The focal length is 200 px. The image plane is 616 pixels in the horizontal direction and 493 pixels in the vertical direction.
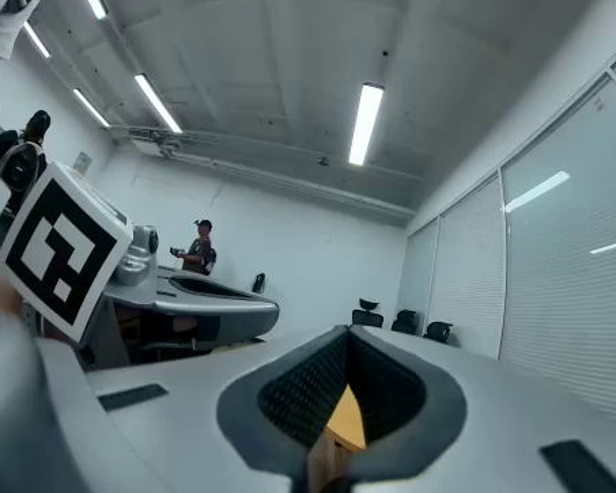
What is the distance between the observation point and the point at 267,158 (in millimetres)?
3907

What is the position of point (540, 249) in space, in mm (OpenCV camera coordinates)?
(1256, 50, 687)

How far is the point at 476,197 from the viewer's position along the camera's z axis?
1.412 metres

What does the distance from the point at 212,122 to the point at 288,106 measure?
189.0 centimetres

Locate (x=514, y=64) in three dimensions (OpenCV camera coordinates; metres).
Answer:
(1.682, -1.568, 0.775)

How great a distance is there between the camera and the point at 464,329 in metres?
1.262

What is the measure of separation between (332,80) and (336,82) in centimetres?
5.8

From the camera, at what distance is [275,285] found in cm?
342.4

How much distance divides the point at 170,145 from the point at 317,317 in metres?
4.352

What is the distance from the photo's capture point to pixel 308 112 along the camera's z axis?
291.9cm

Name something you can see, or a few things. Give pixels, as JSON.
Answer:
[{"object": "person", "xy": [197, 249]}]

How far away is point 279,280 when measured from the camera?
11.284ft

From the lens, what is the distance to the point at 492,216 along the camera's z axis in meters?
1.165

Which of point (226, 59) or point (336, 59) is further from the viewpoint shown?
point (226, 59)

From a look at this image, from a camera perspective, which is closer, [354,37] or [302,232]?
[354,37]

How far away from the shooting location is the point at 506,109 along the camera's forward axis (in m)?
0.976

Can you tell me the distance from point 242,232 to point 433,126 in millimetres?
3528

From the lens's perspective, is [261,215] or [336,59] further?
[261,215]
